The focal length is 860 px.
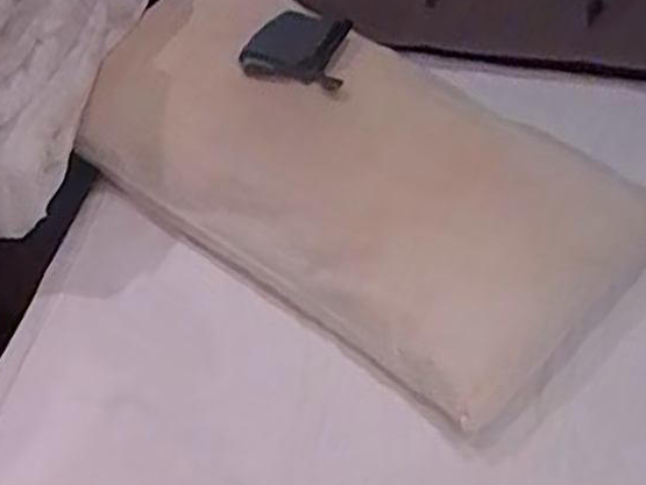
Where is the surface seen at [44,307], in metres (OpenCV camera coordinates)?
(-0.280, 0.066, 0.878)

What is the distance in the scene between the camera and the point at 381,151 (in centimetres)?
88.9

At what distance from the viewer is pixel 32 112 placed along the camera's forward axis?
83.7cm

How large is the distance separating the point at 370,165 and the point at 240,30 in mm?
256

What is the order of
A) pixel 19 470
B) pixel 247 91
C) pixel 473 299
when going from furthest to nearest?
pixel 247 91, pixel 473 299, pixel 19 470

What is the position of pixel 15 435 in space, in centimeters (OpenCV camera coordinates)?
(-26.7, 16.8, 76.0)

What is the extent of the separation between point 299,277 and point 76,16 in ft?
1.329

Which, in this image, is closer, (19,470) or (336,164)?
(19,470)

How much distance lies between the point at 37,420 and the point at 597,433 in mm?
505

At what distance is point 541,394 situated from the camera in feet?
2.606

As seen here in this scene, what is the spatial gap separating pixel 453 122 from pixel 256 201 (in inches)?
8.48

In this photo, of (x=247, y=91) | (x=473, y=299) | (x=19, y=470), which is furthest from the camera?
(x=247, y=91)

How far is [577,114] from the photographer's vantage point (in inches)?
44.07

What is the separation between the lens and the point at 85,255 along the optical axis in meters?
0.942

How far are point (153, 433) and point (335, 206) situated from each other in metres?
0.280

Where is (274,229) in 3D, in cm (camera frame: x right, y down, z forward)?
(-4.9, -1.3, 87.4)

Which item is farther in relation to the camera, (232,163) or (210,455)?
(232,163)

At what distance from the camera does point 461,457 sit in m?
0.756

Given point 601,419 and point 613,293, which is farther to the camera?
point 613,293

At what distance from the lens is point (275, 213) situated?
87.7 cm

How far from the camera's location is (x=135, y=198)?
970 mm

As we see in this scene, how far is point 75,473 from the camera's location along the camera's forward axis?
731mm

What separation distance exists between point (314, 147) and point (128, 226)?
22.4 centimetres
